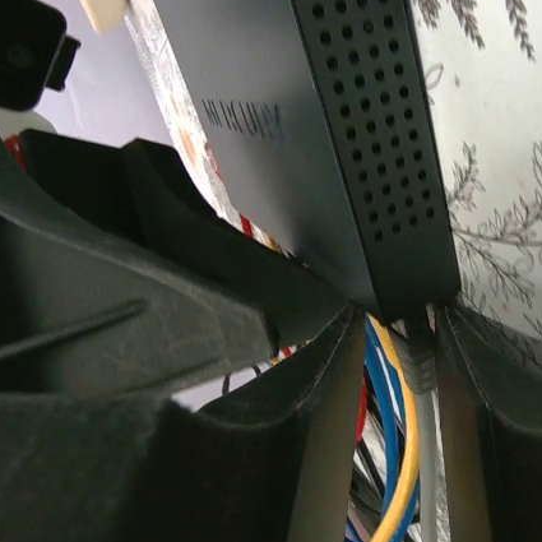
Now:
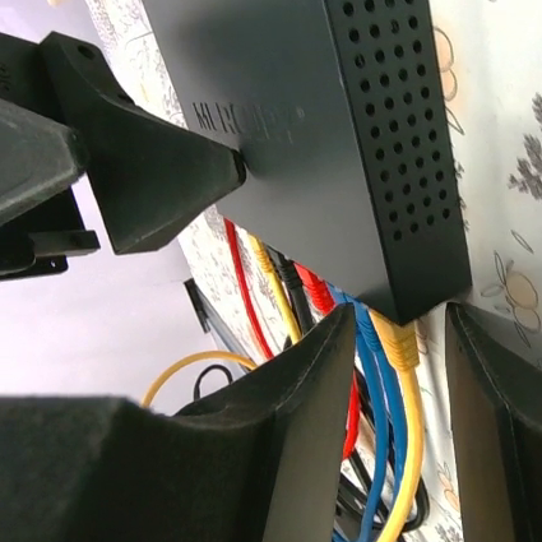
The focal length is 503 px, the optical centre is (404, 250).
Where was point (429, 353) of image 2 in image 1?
hidden
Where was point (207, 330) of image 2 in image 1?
hidden
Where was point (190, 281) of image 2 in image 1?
hidden
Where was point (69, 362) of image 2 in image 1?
hidden
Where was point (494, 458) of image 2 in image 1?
on the gripper
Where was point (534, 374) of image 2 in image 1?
on the gripper
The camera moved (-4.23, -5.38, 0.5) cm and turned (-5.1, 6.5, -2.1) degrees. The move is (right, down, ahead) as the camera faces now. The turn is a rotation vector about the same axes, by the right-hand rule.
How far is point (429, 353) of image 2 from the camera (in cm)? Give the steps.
Match in image 1: hidden, so can't triangulate
Depth by eye ~ 17.7 cm
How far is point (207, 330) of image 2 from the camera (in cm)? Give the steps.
Match in image 1: hidden, so can't triangulate
Depth by eye ~ 75.5 cm
